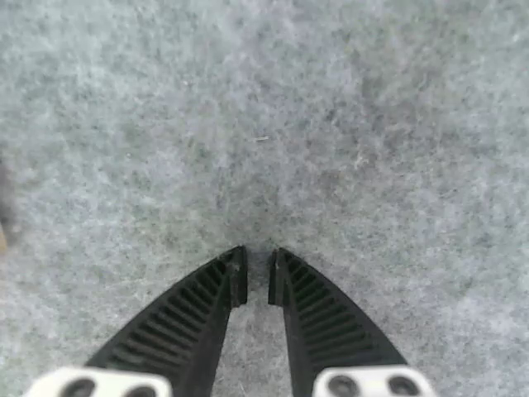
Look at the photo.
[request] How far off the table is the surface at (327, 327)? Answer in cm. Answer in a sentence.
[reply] Measured up from the table, the surface at (327, 327) is at 3.5 cm.
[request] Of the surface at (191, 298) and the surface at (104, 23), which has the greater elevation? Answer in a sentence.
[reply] The one that's higher is the surface at (191, 298).
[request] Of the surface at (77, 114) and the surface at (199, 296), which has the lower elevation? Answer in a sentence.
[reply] Of the surface at (77, 114) and the surface at (199, 296), the surface at (77, 114) is lower.
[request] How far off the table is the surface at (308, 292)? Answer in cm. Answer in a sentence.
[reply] The surface at (308, 292) is 2.1 cm above the table.
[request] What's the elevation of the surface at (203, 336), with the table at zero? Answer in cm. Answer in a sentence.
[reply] Relative to the table, the height of the surface at (203, 336) is 3.8 cm.
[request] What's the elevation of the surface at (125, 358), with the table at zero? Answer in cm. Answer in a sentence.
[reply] Measured up from the table, the surface at (125, 358) is at 4.6 cm.
